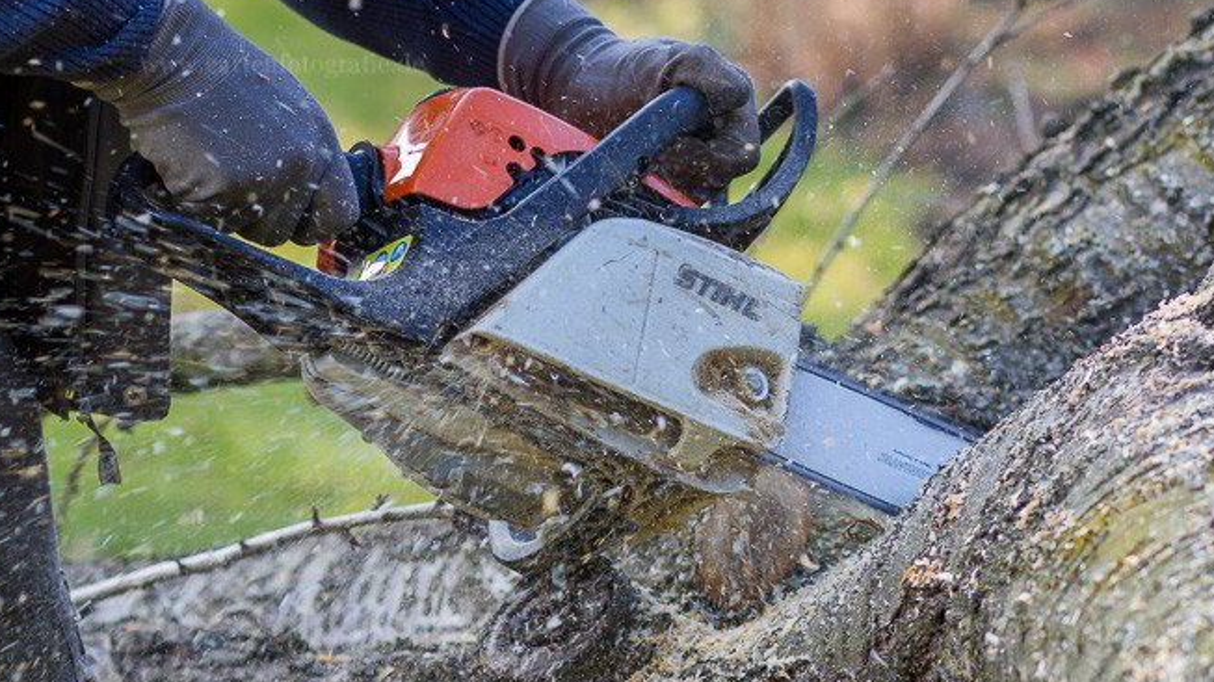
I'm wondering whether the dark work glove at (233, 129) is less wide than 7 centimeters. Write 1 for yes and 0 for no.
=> 0
